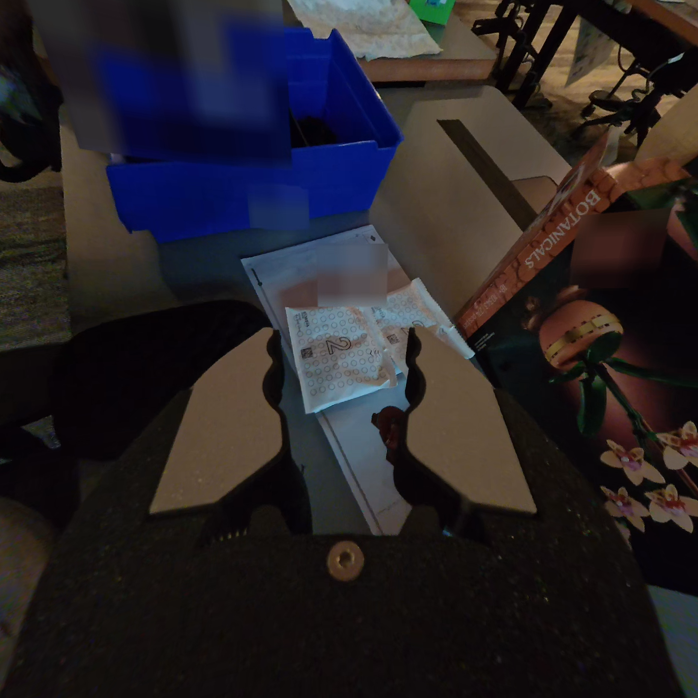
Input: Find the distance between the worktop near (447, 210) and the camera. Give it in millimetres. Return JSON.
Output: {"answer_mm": 443}
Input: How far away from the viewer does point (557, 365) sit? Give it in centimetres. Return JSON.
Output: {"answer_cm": 24.8}
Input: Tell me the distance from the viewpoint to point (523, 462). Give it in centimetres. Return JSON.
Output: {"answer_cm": 6.9}
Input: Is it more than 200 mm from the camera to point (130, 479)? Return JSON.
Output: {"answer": false}
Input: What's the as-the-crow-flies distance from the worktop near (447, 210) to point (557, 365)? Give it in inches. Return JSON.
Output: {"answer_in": 11.4}
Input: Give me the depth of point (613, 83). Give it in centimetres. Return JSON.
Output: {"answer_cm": 241.7}
